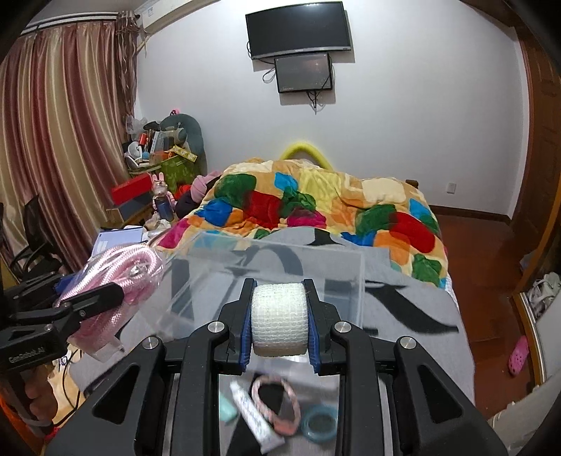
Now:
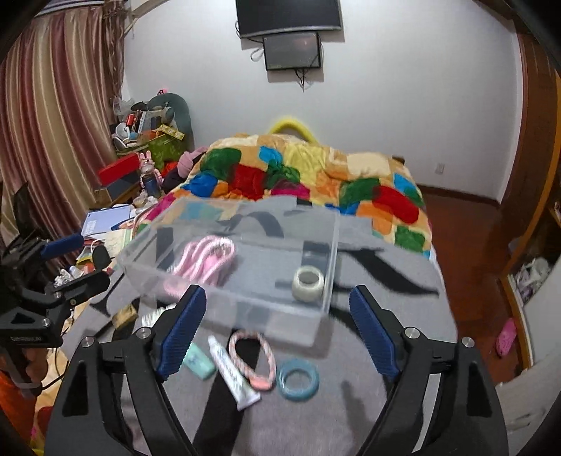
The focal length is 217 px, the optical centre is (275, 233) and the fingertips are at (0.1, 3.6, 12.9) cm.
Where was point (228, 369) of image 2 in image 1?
[252, 415]
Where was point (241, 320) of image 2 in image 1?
[264, 365]
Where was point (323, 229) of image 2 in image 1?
[344, 266]
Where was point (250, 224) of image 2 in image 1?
[268, 258]
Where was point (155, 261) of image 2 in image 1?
[170, 297]
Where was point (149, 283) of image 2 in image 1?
[164, 321]
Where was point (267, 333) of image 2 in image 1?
[291, 378]
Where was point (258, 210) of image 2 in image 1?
[276, 243]
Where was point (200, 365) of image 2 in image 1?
[222, 409]
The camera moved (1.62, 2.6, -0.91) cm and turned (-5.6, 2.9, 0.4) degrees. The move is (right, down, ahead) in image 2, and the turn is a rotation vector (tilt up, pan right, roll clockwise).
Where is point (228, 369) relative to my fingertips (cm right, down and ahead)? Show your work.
Same point in image 1: (252, 415)
Lens distortion: too large to triangulate
Depth ≈ 17.5 cm
Right of the camera ≈ -4.5 cm
Down from the camera ≈ 13.1 cm
Offset = (right, down, depth) - fingertips = (-4.5, 13.1, 17.5) - (0.1, 3.6, 12.9) = (-4.6, 9.5, 4.6) cm
Would closing now pinch that exact spot? no
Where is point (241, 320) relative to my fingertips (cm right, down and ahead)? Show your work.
Same point in image 1: (264, 365)
Lens distortion: too large to triangulate
Depth ≈ 20.8 cm
Right of the camera ≈ -3.5 cm
Down from the camera ≈ 8.9 cm
Offset = (right, down, depth) - fingertips = (-3.5, 8.9, 20.8) - (0.1, 3.6, 12.9) = (-3.6, 5.3, 7.9) cm
Would closing now pinch that exact spot? no
